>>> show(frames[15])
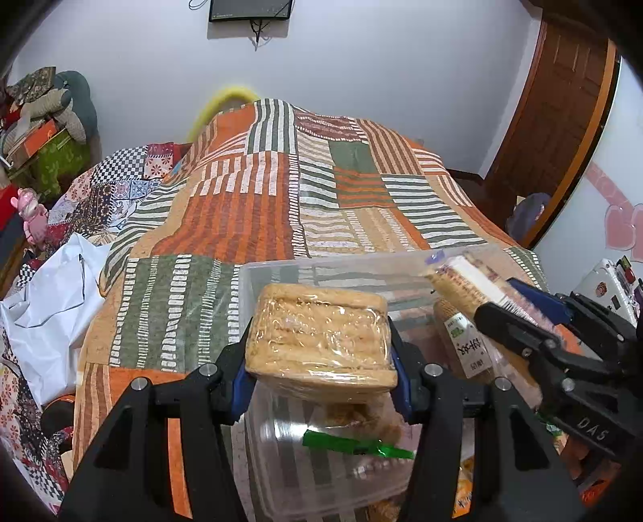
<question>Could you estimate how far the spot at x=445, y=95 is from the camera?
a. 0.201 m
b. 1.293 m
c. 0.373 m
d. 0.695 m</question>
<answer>b</answer>
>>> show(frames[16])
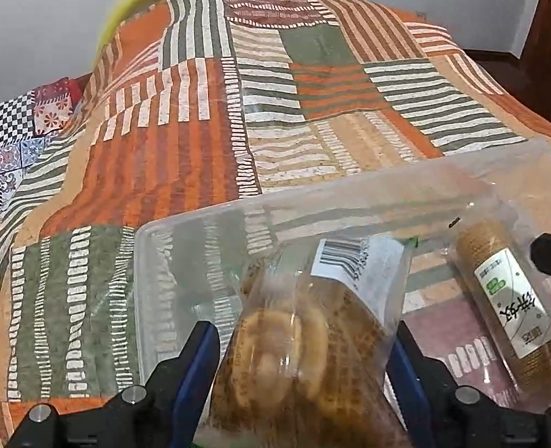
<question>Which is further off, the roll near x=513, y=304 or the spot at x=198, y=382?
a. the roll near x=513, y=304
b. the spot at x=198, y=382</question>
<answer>a</answer>
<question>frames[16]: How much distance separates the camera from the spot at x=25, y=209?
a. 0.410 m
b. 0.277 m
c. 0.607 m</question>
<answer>b</answer>
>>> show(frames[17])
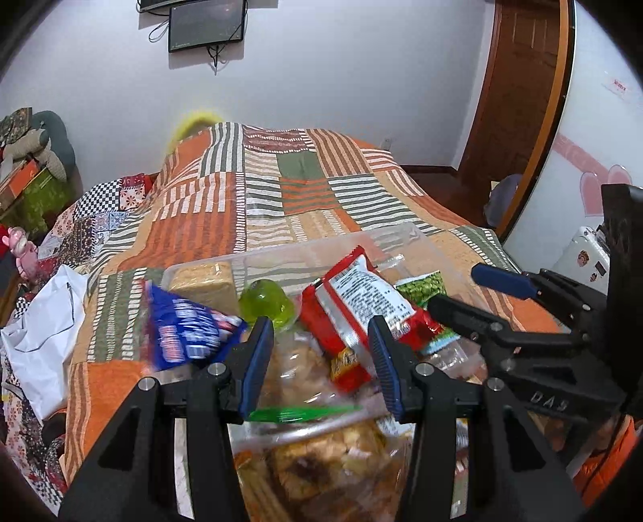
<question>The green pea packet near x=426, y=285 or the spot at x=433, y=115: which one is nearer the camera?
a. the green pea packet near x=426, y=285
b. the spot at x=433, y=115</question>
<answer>a</answer>
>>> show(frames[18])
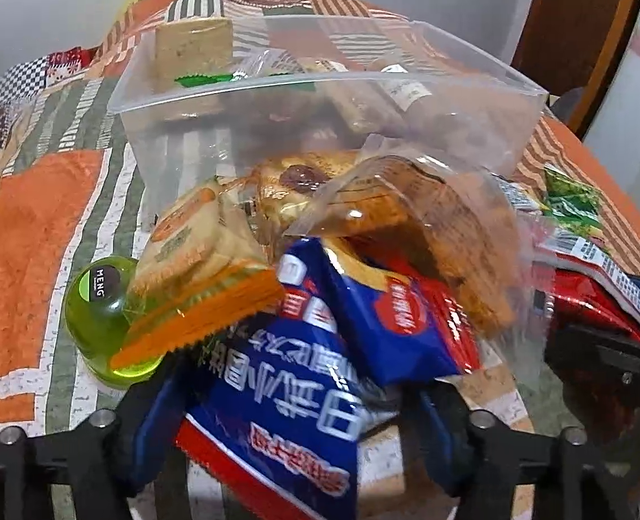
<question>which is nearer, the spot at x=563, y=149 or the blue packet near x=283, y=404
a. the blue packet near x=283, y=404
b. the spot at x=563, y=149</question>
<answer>a</answer>
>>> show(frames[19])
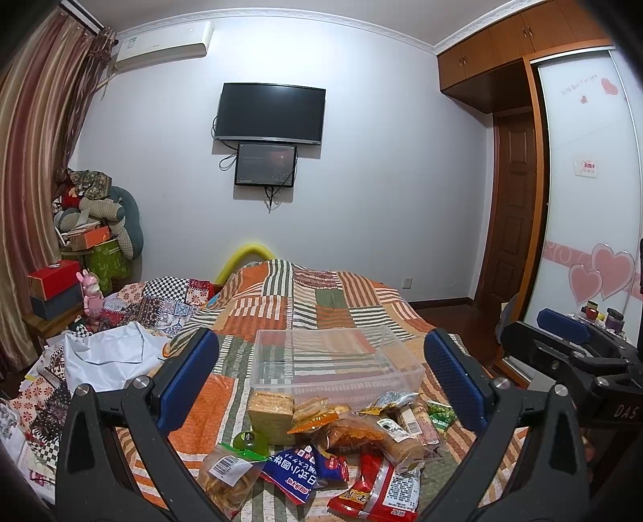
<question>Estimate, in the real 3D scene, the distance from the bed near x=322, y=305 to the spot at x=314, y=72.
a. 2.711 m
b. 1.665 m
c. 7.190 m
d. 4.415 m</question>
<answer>b</answer>
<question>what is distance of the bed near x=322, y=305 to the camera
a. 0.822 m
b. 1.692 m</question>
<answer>a</answer>
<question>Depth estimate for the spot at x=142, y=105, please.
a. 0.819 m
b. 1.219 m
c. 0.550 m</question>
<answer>b</answer>
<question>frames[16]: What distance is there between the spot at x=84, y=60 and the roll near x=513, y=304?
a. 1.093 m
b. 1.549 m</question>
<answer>b</answer>
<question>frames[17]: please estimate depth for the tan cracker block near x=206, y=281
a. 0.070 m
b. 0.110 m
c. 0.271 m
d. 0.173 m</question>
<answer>d</answer>
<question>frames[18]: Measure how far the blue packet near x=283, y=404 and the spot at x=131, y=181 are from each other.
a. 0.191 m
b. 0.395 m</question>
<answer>a</answer>
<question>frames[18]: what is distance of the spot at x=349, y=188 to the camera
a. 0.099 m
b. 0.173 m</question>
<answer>a</answer>
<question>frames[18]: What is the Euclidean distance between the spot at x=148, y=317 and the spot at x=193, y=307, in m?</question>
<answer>0.017 m</answer>
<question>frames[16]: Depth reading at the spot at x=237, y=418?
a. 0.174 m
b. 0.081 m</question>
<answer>b</answer>
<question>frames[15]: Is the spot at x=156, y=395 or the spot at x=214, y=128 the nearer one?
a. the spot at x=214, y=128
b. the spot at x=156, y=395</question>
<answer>b</answer>
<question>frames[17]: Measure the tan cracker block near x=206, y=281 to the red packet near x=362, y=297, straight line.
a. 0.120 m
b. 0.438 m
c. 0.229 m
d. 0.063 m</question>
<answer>a</answer>
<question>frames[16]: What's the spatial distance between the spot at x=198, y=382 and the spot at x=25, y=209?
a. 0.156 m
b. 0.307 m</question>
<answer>b</answer>
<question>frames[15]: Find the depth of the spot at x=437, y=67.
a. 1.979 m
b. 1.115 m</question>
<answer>b</answer>
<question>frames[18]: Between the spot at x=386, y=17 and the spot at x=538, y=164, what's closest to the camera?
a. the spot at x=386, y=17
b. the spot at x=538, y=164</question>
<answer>b</answer>
